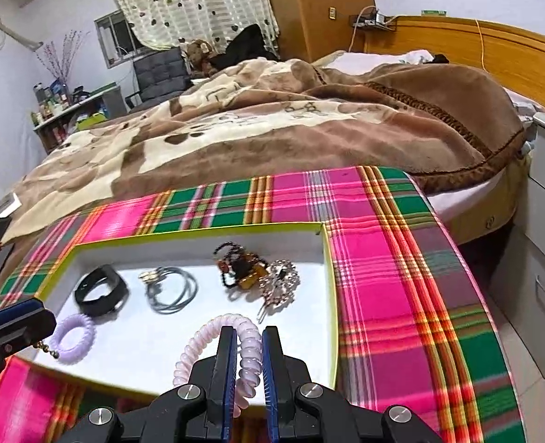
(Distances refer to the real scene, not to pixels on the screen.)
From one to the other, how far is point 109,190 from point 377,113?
748mm

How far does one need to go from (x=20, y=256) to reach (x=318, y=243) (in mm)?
633

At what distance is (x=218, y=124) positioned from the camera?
822 mm

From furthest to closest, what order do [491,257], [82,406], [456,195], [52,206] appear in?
[491,257], [52,206], [456,195], [82,406]

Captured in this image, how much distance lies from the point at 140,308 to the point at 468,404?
27.1 cm

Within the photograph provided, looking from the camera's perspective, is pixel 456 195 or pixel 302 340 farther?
pixel 456 195

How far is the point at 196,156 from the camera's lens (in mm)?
654

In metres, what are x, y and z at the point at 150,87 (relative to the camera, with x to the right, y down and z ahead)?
(-1.020, -1.216, 2.159)

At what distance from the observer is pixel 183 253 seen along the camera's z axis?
0.875ft

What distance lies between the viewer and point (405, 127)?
647 mm

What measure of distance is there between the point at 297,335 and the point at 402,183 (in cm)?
24.6

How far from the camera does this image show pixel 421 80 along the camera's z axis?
68.3 cm

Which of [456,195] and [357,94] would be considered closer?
[456,195]

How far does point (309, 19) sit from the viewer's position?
1547mm

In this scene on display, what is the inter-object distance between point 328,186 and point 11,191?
3.332 ft

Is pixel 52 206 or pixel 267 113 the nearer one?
pixel 52 206

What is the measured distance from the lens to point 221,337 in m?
0.106

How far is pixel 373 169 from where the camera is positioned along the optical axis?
37.1 cm

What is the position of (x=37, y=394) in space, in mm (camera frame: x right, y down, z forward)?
(-208, 146, 154)

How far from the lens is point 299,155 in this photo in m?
0.591

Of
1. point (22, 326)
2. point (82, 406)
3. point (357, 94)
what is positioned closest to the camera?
point (22, 326)

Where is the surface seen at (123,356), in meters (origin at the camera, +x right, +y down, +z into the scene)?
(-0.118, 0.105, 0.187)

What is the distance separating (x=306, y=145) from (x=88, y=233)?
464 millimetres
